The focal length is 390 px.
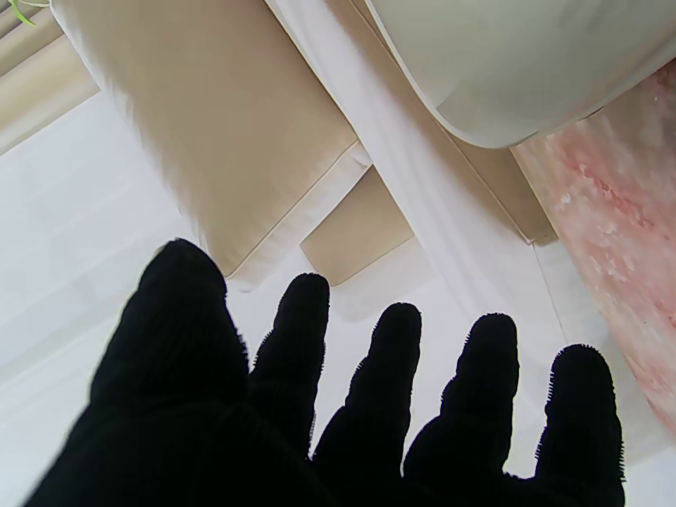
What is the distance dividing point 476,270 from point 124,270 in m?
0.414

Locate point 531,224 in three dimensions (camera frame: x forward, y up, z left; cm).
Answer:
(45.0, 3.3, -22.1)

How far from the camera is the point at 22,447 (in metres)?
0.491

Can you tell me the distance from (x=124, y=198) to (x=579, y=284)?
0.538m

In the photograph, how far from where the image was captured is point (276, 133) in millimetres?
426

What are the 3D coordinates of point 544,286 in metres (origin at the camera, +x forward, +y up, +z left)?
(0.462, -0.039, -0.243)

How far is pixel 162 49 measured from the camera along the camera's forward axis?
1.409 feet

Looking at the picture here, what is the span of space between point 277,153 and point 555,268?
34.4 centimetres

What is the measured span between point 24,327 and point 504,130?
0.586 metres

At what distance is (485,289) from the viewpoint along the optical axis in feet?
1.540

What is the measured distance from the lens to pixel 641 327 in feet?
1.206

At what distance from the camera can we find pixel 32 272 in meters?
0.465

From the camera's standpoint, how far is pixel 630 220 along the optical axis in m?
0.295

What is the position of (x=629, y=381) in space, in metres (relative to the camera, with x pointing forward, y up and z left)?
(0.454, -0.149, -0.339)

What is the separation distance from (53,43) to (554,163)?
0.594 m

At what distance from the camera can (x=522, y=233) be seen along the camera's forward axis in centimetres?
45.3

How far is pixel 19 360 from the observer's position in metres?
0.484

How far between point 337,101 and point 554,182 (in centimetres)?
23.6
